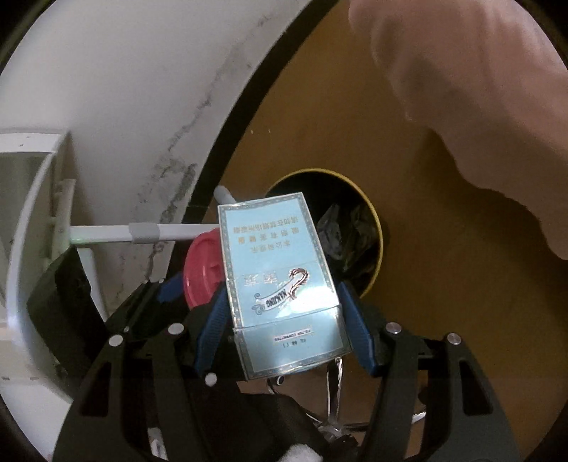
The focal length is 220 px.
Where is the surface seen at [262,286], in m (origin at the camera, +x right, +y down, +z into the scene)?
(-0.011, 0.026, 0.107)

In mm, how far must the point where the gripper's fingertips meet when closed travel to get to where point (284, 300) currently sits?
24

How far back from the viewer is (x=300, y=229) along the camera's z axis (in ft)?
0.408

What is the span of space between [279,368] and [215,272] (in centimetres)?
8.5

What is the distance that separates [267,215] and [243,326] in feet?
0.208

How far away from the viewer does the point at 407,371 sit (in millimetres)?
50

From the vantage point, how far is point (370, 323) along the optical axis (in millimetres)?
78

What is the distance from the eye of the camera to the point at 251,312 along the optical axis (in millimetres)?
101

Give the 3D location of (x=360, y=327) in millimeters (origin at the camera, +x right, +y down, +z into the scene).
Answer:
(30, 37, 79)

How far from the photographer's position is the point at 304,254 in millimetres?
119

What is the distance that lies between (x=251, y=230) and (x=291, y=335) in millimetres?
60

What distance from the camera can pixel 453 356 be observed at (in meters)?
0.049

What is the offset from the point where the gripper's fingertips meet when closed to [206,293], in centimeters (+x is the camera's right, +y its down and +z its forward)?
(-5.8, 0.5, 1.5)

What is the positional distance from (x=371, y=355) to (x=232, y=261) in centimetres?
8.0

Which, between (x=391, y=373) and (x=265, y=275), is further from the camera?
(x=265, y=275)

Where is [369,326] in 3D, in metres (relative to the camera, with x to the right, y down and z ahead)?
(0.033, 0.035, 0.076)

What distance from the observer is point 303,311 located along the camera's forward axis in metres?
0.103

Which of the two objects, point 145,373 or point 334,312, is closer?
point 145,373

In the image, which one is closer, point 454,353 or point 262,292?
point 454,353

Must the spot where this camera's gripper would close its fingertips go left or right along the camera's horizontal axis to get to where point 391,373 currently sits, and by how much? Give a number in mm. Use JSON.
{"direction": "right", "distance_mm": 31}

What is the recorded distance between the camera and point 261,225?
0.401 feet

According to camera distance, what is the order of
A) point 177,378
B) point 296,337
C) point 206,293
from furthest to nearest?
point 206,293 > point 296,337 > point 177,378

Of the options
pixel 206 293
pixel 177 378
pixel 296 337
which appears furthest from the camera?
pixel 206 293

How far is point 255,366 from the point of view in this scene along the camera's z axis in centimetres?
8.9

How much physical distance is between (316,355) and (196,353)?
5.8 cm
